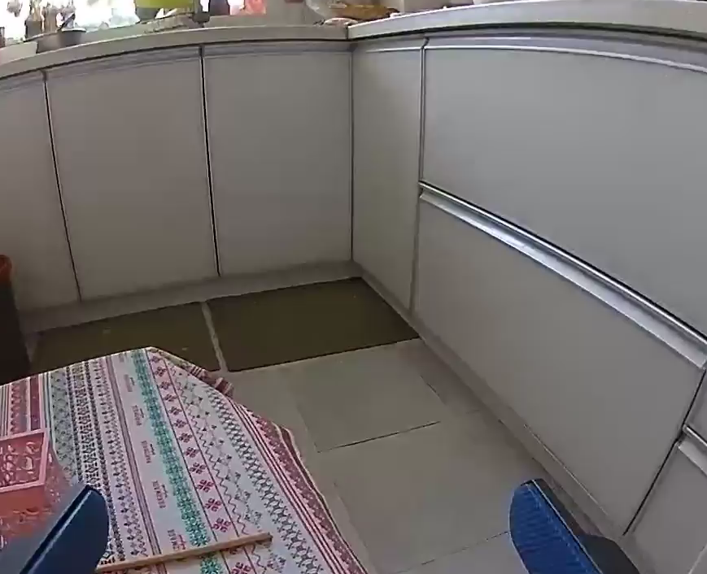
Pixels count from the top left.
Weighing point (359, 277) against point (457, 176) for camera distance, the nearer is point (457, 176).
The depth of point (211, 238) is 133.2 centimeters.
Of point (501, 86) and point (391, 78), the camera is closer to point (501, 86).
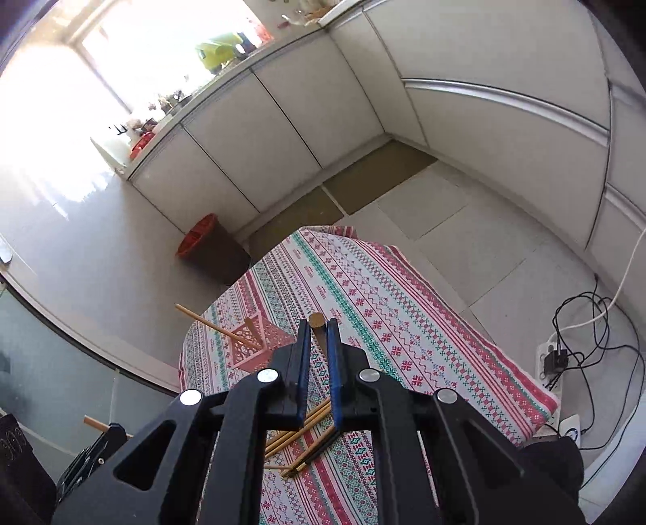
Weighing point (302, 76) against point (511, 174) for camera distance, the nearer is point (511, 174).
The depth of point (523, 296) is 46.8 centimeters.
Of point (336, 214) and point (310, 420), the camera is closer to point (310, 420).
